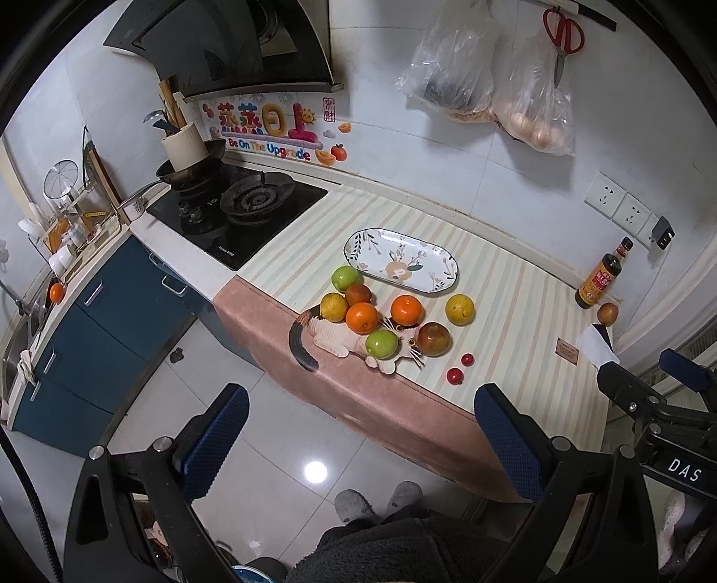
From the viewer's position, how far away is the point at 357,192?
0.829 m

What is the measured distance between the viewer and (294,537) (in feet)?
2.788

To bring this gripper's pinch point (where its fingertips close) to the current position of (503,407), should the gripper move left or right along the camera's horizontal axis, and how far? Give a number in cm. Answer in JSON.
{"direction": "right", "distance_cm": 5.5}

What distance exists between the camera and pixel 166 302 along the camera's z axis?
1.176 meters

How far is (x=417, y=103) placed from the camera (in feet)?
1.736

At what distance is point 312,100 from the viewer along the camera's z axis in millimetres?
655

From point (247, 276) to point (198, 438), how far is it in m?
0.618

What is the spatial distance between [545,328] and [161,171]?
4.537 ft

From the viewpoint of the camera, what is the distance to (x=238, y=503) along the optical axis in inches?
36.09

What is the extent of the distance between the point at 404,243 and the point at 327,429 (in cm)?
89.0

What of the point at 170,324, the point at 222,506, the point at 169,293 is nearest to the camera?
the point at 222,506

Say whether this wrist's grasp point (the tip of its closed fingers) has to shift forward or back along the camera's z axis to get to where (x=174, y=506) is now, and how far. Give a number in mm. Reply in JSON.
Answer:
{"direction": "back", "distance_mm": 86}

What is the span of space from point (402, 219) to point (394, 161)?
0.172 m

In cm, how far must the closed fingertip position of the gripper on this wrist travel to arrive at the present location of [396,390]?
38.4

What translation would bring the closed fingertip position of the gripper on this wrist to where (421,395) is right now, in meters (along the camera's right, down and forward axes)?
(0.113, 0.133, 0.351)

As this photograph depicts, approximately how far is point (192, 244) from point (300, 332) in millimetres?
482

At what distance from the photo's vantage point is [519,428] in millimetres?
78

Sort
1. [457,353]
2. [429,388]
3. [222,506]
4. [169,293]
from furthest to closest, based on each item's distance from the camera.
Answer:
[169,293] → [222,506] → [457,353] → [429,388]

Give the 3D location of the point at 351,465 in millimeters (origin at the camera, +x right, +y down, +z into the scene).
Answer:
(-42, 701, 1057)

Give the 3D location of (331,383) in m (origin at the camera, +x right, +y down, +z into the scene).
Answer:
(-0.054, 0.147, 0.500)

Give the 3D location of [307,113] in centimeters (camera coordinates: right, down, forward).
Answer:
(-16.9, -60.3, 70.3)

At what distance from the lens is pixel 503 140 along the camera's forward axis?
48.7 centimetres

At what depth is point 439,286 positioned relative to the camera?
23.86 inches

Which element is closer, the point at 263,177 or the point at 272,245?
the point at 272,245

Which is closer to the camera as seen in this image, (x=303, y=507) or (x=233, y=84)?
(x=233, y=84)

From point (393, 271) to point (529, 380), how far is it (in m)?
0.396

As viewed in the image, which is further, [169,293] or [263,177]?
[169,293]
